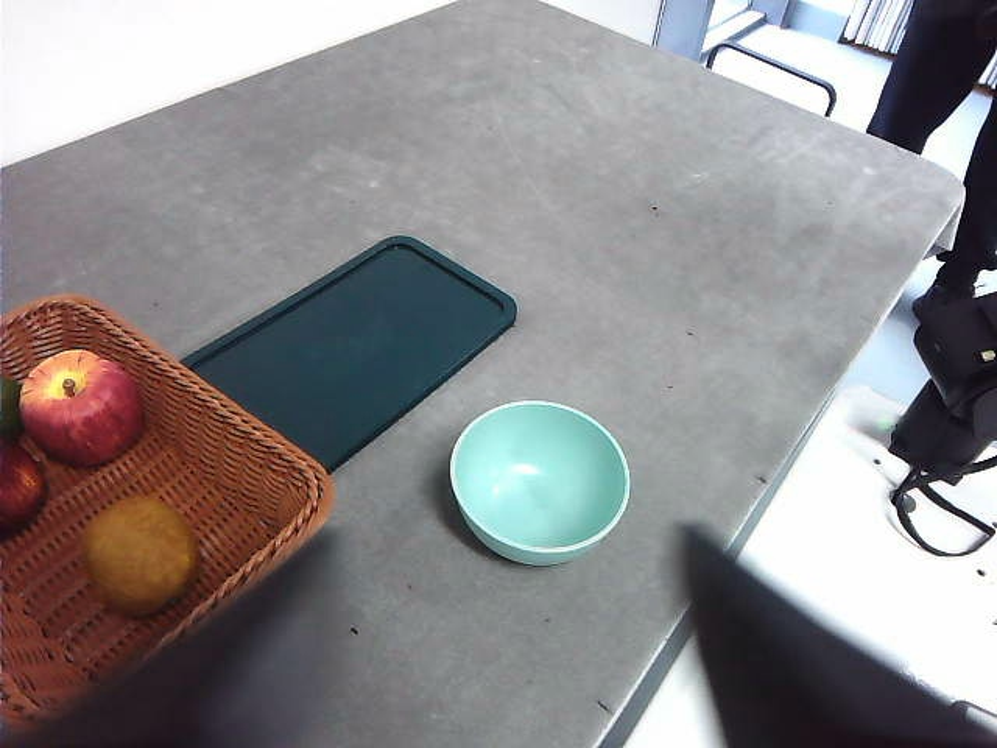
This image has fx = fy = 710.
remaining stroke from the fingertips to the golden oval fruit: 24.3 cm
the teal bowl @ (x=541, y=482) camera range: 52.0 cm
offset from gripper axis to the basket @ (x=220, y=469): left: 19.9 cm / down: 16.0 cm
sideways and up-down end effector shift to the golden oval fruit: left: 21.2 cm / down: 16.6 cm
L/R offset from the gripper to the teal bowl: right: 2.2 cm
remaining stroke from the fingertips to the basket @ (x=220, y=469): 32.7 cm
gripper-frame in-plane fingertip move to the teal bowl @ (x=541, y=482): right: 2.2 cm / down: 18.5 cm
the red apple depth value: 45.0 cm
